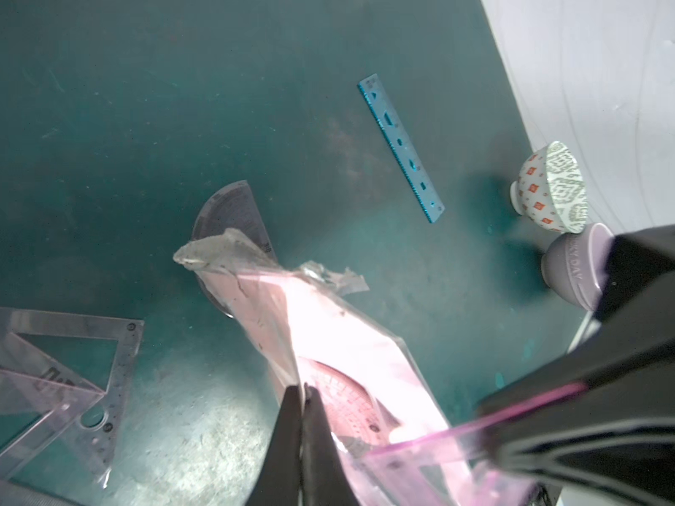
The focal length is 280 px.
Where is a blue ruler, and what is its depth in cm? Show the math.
Location: (371, 87)
Endpoints: (366, 78), (437, 218)
Span in pixels = sqrt((437 - 366)^2 + (218 - 78)^2) = 157 px
Physical span ≈ 15.7 cm
Distance = focal length * physical span / span in pixels = 280 * 15.7 / 157 = 28.0 cm
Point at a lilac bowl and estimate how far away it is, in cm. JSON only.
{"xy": [573, 260], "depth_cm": 36.8}
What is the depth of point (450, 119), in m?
0.35
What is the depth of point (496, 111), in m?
0.42
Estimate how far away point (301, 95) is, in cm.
24.4
